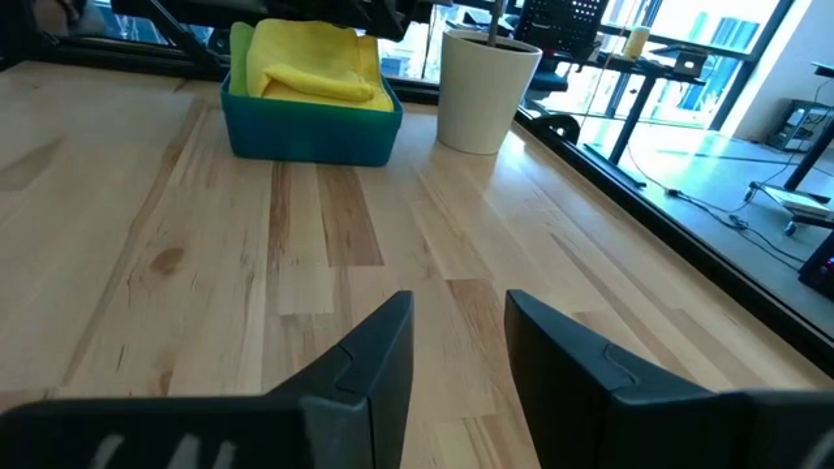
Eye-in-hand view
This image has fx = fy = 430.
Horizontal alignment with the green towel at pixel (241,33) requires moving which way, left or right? Left.
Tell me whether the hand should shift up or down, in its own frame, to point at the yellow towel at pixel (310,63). Up.
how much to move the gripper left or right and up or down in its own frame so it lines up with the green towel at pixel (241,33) 19.5 centimetres to the left and 9.8 centimetres up.
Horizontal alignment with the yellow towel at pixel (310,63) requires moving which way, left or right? Left.
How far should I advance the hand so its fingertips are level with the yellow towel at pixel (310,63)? 37.0 centimetres.
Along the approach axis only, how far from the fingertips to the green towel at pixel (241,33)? 37.1 centimetres.
